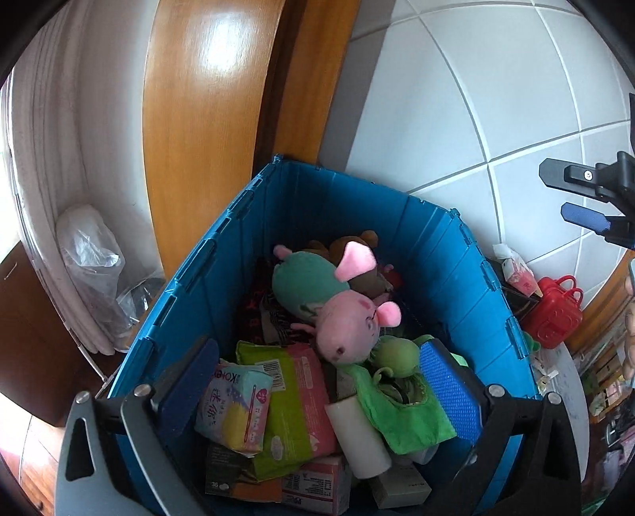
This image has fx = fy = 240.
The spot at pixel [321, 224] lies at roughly 52.0 centimetres from the camera.
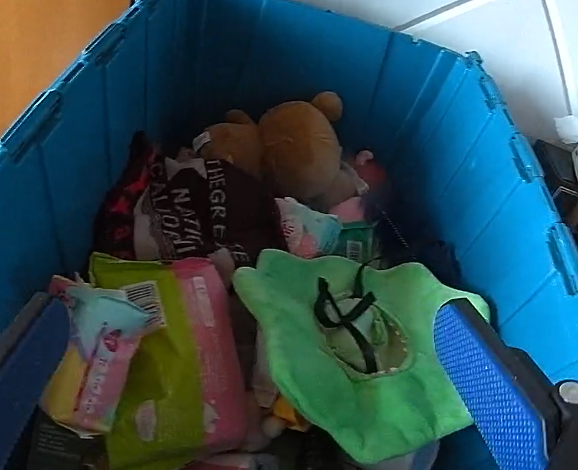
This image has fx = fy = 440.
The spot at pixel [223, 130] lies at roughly 51.0 centimetres from the camera.
